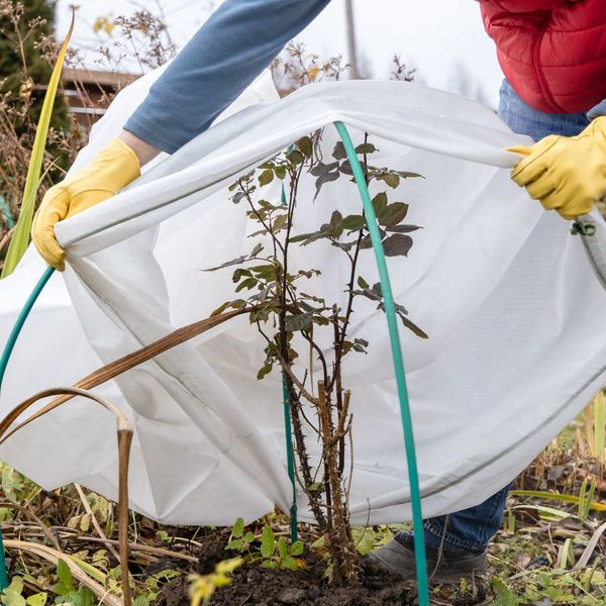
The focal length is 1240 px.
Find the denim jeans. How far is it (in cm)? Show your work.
Position in the image: (492, 508)
Endpoints: (468, 548), (536, 112)
Apparent size = √((536 - 468)² + (548 - 112)²) = 441 px
Physical size ≈ 82.6 cm
Distance from the camera = focal length × physical size / apparent size = 1240 × 82.6 / 441 = 232.3 cm
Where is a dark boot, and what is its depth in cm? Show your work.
Position in the image: (435, 561)
Endpoints: (369, 553), (486, 567)
Apparent size = √((486 - 369)² + (567 - 553)²) = 118 px
Physical size ≈ 21.9 cm
Distance from the camera = focal length × physical size / apparent size = 1240 × 21.9 / 118 = 230.1 cm
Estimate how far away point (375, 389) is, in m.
2.262
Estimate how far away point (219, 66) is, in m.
1.982
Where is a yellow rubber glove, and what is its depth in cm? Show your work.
Position in the image: (82, 195)
Endpoints: (35, 246), (128, 146)
Apparent size = √((128 - 35)² + (246 - 146)²) = 137 px
Physical size ≈ 21.5 cm
Distance from the camera = focal length × physical size / apparent size = 1240 × 21.5 / 137 = 194.6 cm
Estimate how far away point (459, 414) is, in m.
2.194
